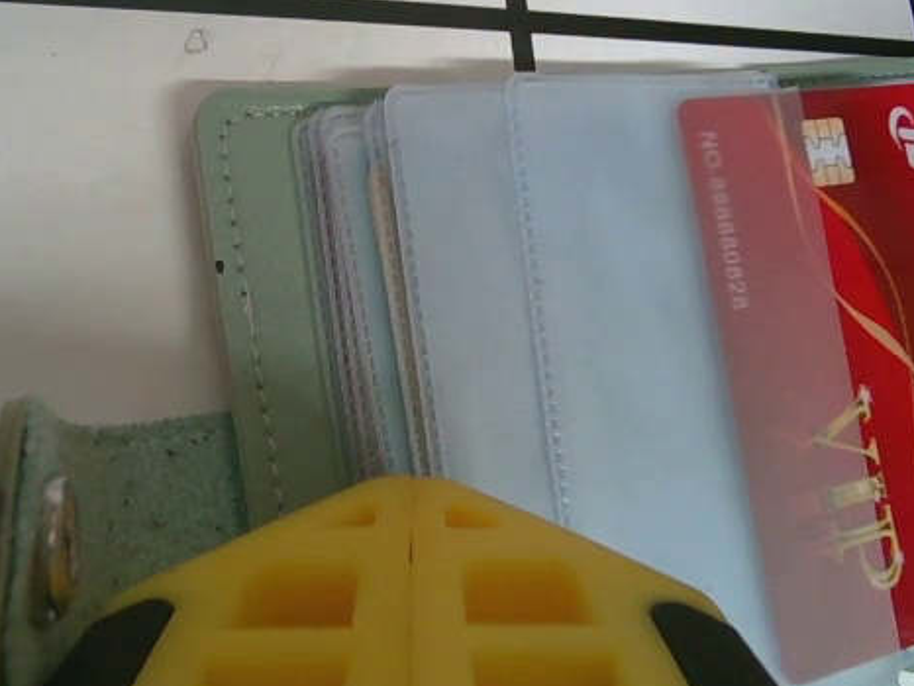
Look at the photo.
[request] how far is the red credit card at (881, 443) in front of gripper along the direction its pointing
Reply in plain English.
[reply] The along-axis distance from the fingertips to the red credit card at (881, 443) works out to 23 mm.
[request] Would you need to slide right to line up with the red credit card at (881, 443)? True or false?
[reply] True.
